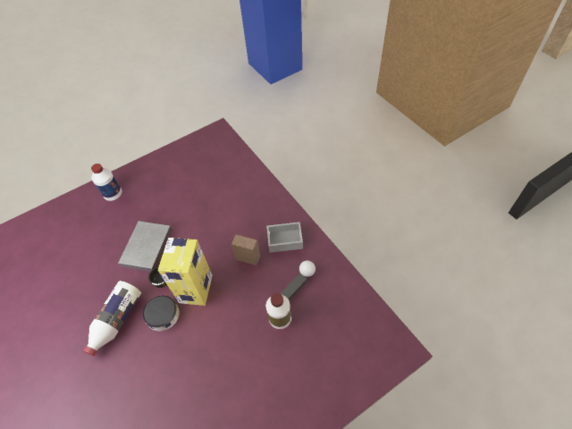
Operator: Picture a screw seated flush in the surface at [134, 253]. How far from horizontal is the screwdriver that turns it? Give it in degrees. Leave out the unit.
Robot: 90
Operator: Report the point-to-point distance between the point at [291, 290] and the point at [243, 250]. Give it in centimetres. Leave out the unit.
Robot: 16.3
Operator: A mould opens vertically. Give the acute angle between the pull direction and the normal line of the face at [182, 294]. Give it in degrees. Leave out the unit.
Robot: 90
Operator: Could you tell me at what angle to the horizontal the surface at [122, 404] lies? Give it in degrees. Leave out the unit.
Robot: 0
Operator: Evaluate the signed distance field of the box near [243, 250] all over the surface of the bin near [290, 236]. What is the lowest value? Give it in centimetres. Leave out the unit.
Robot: 2.8
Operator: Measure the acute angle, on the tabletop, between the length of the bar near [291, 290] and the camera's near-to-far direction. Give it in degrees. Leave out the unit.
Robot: 46
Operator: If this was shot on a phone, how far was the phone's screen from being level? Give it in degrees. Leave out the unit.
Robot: 35
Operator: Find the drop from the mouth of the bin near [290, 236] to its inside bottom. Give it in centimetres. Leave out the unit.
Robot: 3.1
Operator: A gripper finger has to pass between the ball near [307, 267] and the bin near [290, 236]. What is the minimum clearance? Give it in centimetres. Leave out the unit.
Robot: 5.3
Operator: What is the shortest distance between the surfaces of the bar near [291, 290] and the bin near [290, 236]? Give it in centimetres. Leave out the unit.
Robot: 8.6
